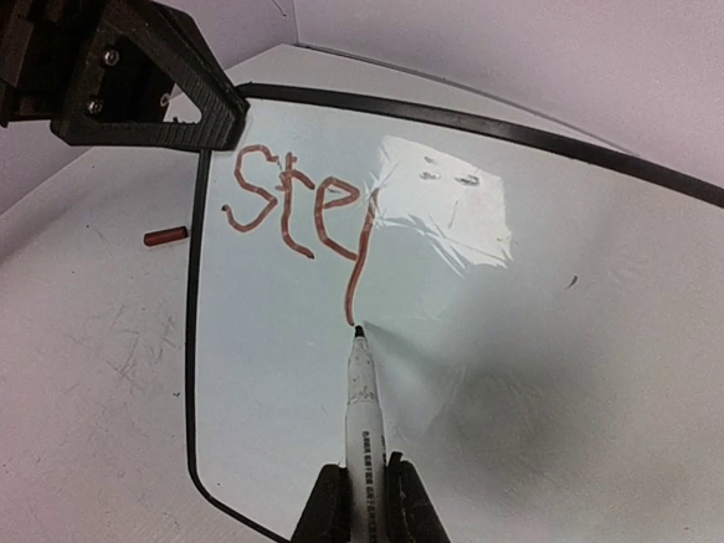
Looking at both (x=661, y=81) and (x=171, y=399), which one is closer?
(x=171, y=399)

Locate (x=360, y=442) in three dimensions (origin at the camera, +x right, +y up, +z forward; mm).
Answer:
(0, -40, 95)

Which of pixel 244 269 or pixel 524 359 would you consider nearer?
pixel 524 359

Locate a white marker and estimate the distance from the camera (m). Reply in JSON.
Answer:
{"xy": [363, 403], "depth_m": 0.106}

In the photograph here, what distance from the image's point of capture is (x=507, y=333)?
12.7 centimetres

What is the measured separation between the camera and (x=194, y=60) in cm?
13.5

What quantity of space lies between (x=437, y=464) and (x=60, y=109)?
0.672 feet

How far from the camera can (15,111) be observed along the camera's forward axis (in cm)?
12.2

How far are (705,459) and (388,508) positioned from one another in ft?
0.43

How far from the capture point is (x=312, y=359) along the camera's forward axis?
0.15m

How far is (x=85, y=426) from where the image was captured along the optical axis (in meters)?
0.26

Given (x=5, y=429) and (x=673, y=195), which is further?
(x=5, y=429)

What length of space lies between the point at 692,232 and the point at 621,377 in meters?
0.05

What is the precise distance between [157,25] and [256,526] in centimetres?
23.8

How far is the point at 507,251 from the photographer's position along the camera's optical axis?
0.394 ft

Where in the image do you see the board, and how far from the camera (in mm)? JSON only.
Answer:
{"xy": [560, 341], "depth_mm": 122}

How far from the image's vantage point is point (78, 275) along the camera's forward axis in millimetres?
351

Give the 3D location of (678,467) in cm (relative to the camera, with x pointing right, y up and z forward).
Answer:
(11.8, -7.4, 11.7)

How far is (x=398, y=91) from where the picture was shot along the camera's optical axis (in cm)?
54.9
